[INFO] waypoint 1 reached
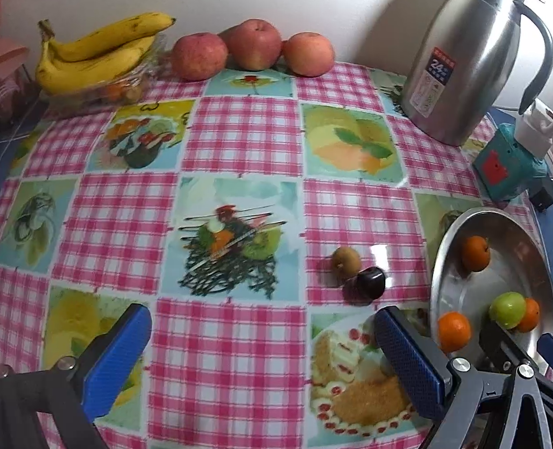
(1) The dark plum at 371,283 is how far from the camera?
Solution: 20.7 centimeters.
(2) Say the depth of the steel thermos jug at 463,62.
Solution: 21.9 centimeters.
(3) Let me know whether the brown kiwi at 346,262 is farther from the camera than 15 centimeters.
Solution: Yes.
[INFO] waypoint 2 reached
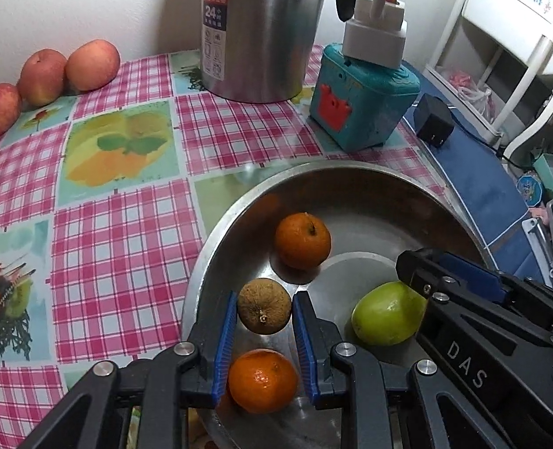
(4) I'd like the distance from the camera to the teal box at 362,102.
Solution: 20.2 centimeters.
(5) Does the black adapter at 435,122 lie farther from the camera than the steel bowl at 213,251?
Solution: Yes.
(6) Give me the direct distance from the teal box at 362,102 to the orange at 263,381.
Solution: 21.3 centimeters.
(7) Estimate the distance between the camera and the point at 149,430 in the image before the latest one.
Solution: 15.2 centimeters.
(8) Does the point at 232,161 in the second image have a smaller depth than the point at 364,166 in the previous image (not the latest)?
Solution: Yes.
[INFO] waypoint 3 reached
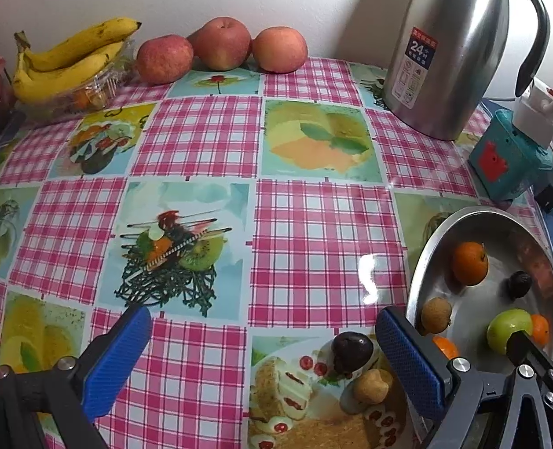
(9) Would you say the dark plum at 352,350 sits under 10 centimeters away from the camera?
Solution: No.
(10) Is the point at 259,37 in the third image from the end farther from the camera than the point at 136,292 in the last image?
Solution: Yes.
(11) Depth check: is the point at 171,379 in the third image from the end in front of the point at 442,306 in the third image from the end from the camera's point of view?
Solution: Yes.
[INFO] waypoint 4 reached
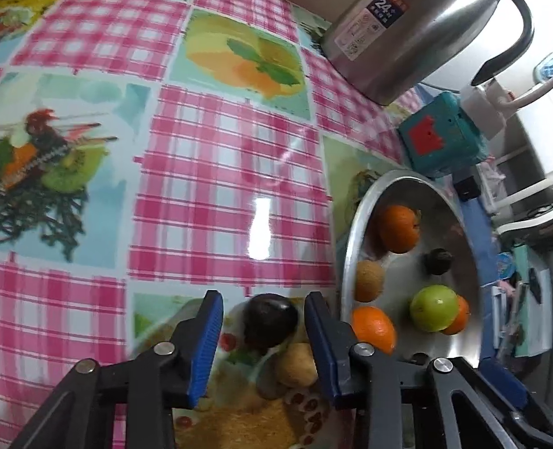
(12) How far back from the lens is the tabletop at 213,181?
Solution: 14.8 centimeters.
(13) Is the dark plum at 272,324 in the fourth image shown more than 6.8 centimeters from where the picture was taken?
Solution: Yes.
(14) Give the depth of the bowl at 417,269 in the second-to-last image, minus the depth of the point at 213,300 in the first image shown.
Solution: -4.2 centimeters.
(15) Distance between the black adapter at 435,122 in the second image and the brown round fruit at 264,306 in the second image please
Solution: 29.9 centimeters.
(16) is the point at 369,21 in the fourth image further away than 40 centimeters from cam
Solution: No.
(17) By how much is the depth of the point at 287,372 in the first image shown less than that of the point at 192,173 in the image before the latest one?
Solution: 4.7 centimeters.
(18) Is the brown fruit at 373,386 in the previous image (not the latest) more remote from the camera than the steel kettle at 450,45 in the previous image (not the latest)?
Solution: No.
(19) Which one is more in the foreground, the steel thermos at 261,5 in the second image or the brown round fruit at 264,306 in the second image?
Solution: The brown round fruit.
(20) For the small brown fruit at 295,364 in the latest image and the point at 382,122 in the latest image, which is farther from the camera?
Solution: The point at 382,122 in the latest image.
